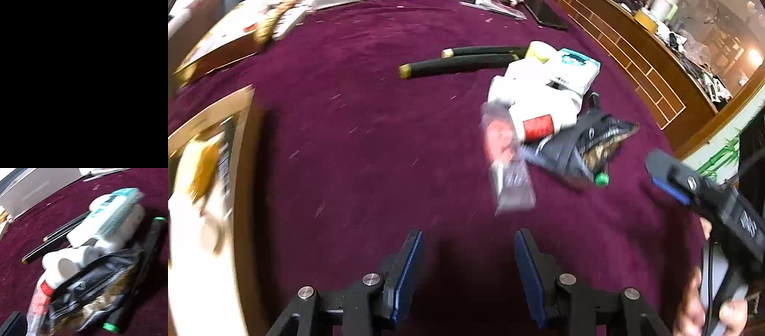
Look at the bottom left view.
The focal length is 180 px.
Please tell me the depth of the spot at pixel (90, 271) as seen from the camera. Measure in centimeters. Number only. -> 16.4
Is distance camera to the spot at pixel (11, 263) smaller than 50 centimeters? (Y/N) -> Y
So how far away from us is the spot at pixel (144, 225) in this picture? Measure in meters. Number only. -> 0.226
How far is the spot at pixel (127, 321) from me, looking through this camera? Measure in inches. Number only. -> 6.1
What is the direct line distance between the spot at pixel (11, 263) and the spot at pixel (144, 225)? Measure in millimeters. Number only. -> 294
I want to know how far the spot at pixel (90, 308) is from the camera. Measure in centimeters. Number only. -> 16.1
